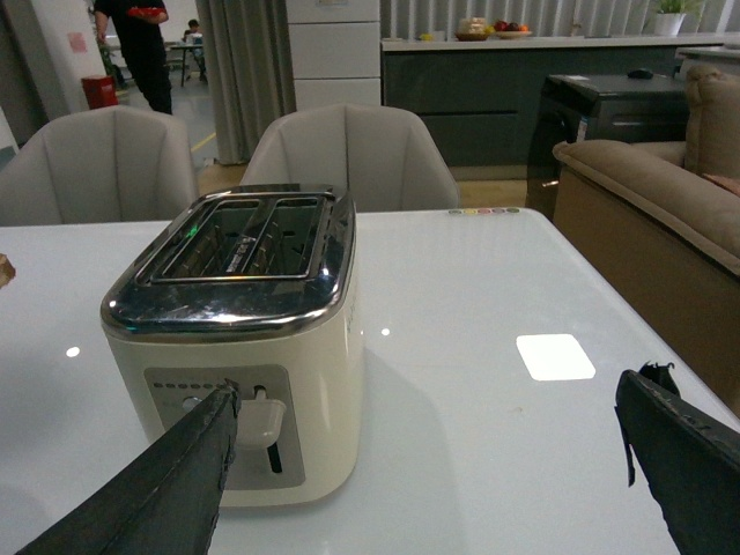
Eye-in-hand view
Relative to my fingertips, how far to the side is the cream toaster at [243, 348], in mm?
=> left by 80
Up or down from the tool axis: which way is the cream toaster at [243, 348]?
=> down
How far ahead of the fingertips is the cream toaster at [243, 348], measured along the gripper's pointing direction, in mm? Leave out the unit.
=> 126
